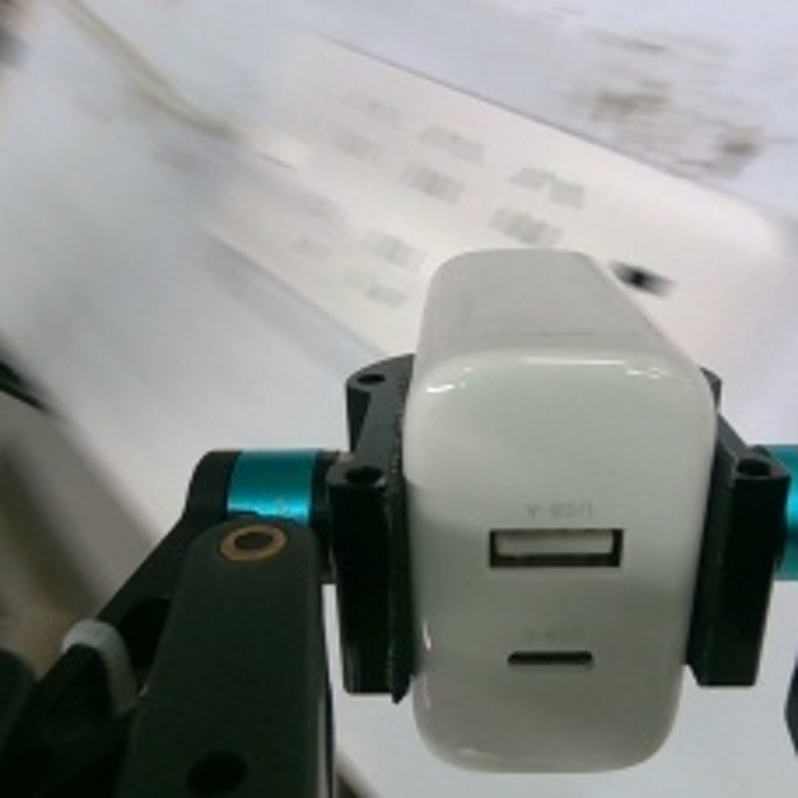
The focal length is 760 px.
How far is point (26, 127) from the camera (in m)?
0.463
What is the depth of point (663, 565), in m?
0.084
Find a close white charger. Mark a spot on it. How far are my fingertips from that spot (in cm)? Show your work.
Where the fingertips would meet: at (510, 463), depth ≈ 11.2 cm
Close white charger: at (561, 421), depth ≈ 7.9 cm
Forward = object depth - fingertip depth = 7.9 - 11.2 = -3.3 cm
Right of the fingertips ≈ 0.3 cm
Down from the fingertips ≈ -0.6 cm
Total distance = sqrt(forward^2 + right^2 + down^2) = sqrt((-3.3)^2 + 0.3^2 + (-0.6)^2) = 3.4 cm
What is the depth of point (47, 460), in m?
1.372
